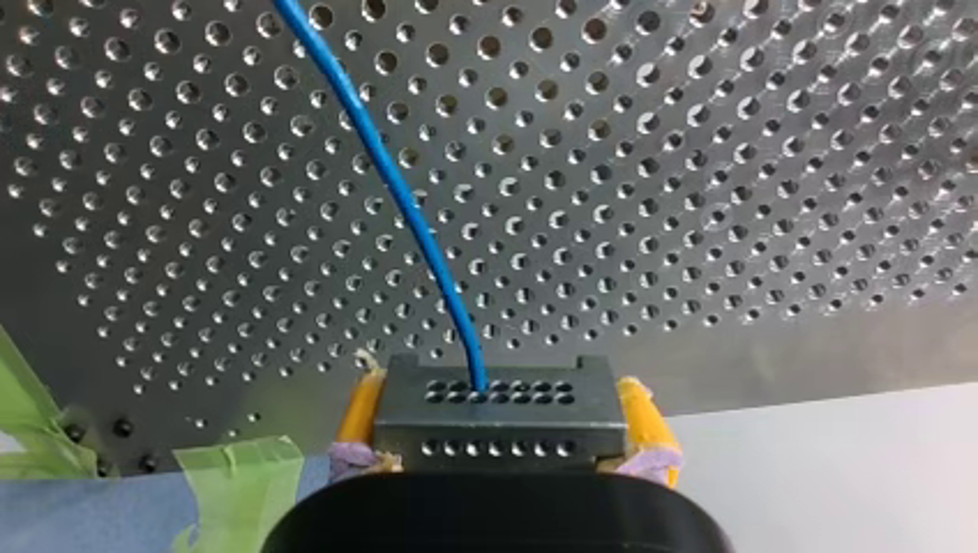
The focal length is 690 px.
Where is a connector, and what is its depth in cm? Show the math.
Location: (497, 406)
Edge pixels: (374, 412), (621, 412)
Size in pixels = 621 - 374 = 247 px
Real size ≈ 4.0 cm
Distance = focal length · real size / size in pixels = 690 · 4.0 / 247 = 11.2 cm
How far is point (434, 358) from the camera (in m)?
0.36
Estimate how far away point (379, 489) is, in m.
0.08
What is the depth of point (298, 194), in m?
0.31
